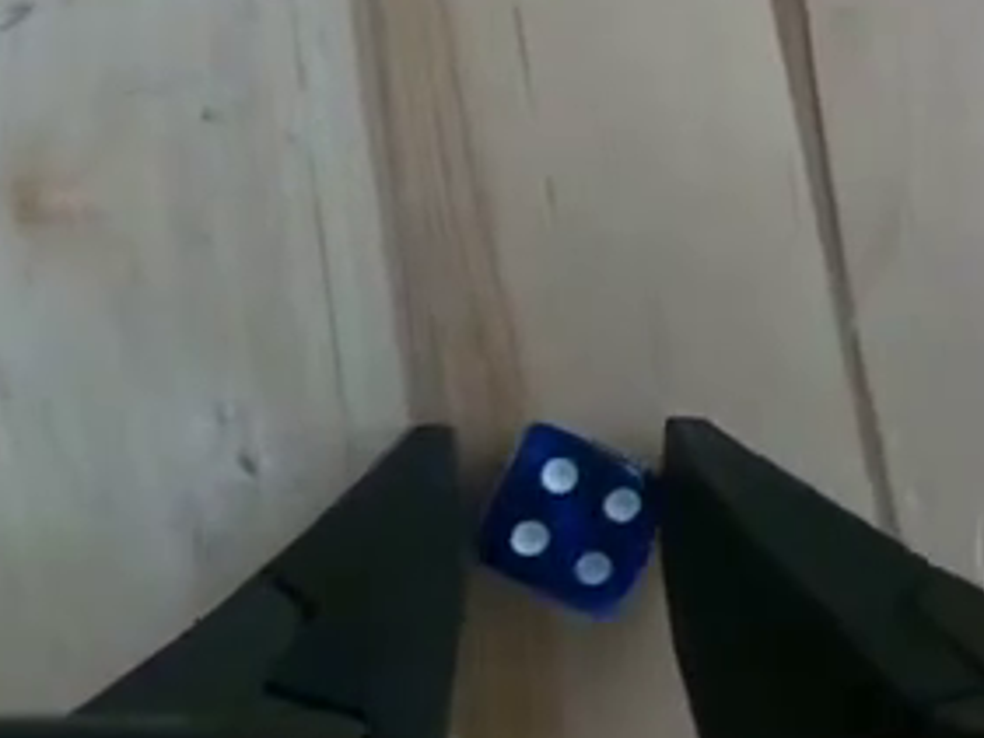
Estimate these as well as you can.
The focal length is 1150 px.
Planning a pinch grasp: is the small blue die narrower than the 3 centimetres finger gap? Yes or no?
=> Yes
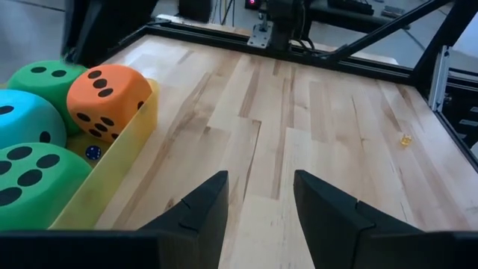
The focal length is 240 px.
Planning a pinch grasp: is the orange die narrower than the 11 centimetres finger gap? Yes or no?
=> Yes
